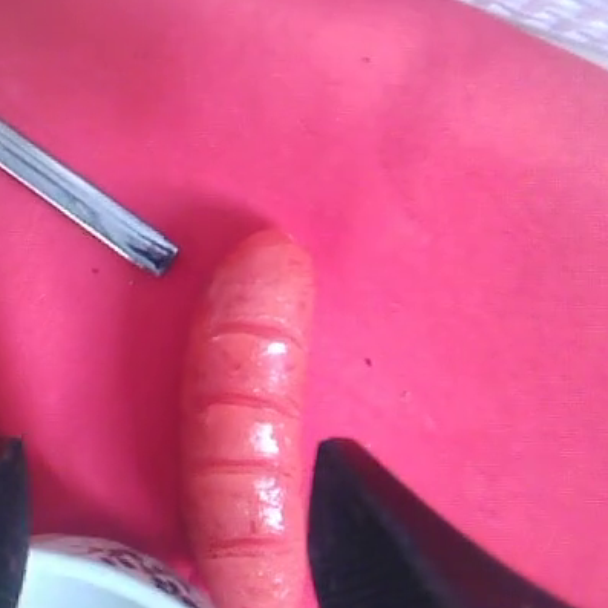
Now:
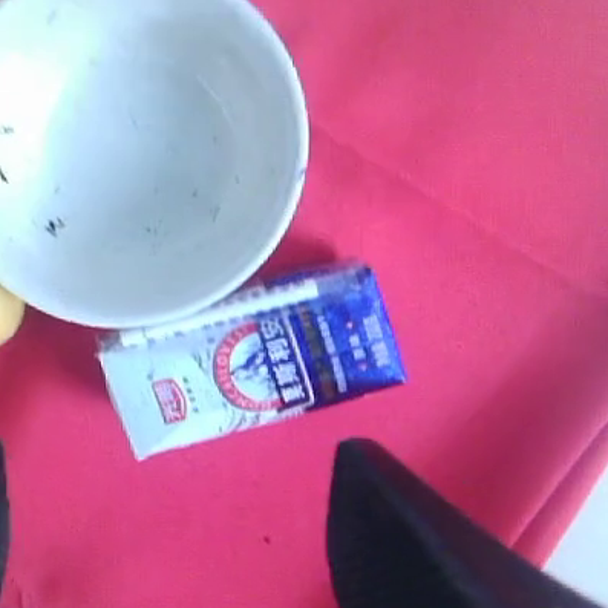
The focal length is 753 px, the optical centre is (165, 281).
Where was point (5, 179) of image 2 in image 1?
out of view
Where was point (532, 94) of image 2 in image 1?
out of view
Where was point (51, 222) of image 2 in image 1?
out of view
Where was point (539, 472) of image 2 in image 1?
out of view
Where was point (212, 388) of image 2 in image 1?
out of view
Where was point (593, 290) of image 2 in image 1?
out of view
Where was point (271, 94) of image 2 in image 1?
out of view
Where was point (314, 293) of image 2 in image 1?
out of view
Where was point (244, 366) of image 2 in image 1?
out of view
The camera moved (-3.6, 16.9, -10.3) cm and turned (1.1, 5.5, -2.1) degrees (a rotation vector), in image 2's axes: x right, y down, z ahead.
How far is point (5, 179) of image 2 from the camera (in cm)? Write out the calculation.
Match in image 1: out of view, so can't triangulate
Estimated depth ~ 29.1 cm
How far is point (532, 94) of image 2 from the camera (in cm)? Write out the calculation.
Match in image 1: out of view, so can't triangulate
Estimated depth ~ 29.3 cm
